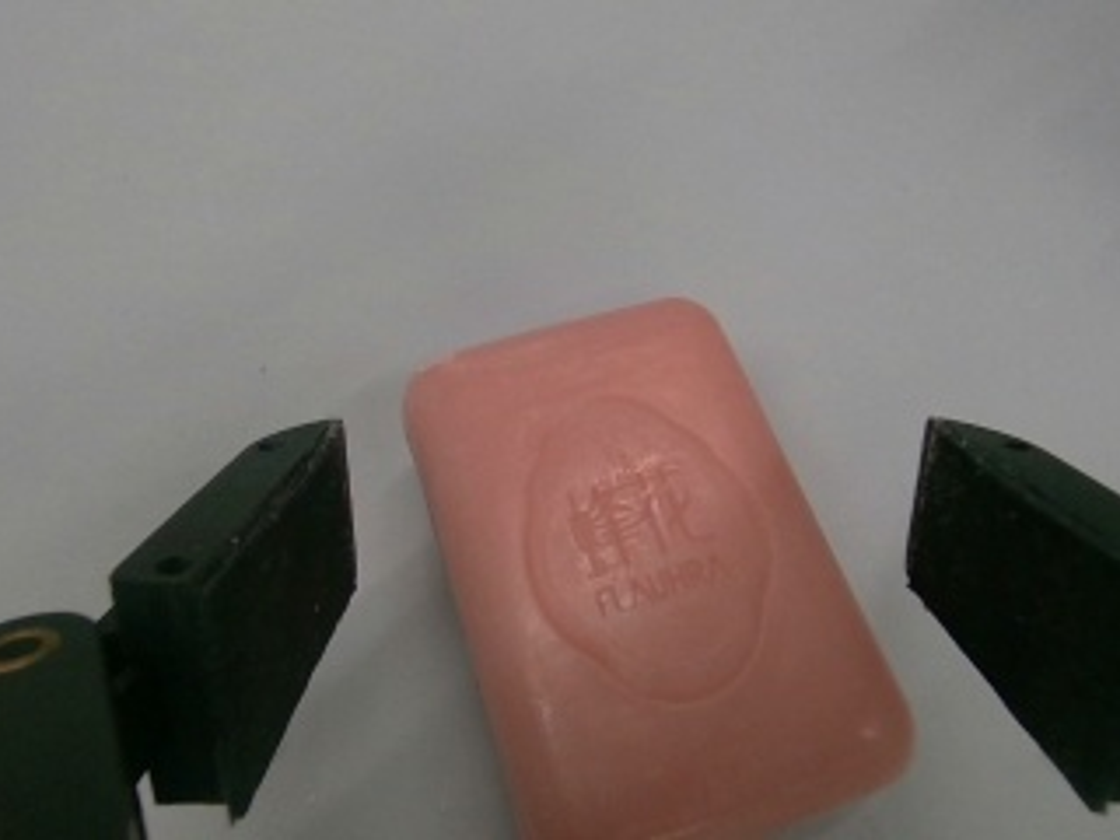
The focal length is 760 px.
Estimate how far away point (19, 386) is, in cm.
14.1
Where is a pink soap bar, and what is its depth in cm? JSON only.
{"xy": [694, 701], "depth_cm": 9.3}
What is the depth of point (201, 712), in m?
0.065
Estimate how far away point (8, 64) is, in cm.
18.0
